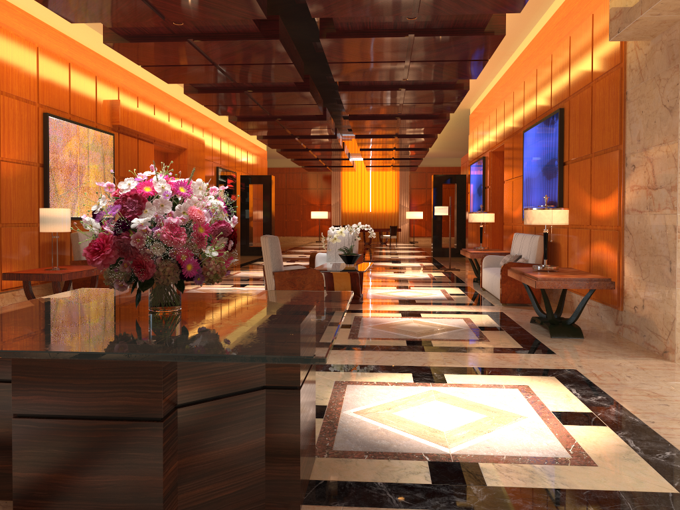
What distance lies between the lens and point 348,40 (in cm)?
700

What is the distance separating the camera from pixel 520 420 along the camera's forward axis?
3372 mm

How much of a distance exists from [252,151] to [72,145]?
12.3 metres

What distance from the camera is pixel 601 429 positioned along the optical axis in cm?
323

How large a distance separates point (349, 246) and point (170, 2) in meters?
5.08

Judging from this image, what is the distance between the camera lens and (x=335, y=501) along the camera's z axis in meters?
2.41

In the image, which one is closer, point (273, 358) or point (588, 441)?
point (273, 358)

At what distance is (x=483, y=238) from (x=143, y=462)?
12306 millimetres

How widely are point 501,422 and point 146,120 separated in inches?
374

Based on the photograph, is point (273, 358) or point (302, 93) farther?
point (302, 93)

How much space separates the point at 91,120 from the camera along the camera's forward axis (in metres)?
9.27

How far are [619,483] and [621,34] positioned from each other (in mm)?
3890

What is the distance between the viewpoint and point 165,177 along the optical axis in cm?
252

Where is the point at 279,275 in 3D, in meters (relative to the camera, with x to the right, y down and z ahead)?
(-0.66, 0.48, 6.43)

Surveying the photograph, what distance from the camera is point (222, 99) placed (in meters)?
10.5

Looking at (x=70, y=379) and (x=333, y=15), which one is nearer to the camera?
(x=70, y=379)

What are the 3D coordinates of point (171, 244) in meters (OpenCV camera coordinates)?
(-0.67, 0.05, 2.34)

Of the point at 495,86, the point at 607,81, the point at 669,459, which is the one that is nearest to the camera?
the point at 669,459

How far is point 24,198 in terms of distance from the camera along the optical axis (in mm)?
7556

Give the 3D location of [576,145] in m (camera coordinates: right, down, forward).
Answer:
(2.84, -1.03, 7.05)

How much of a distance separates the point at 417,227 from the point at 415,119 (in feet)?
55.8

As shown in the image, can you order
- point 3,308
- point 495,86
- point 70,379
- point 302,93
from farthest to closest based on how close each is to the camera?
point 495,86
point 302,93
point 3,308
point 70,379

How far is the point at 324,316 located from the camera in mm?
2466
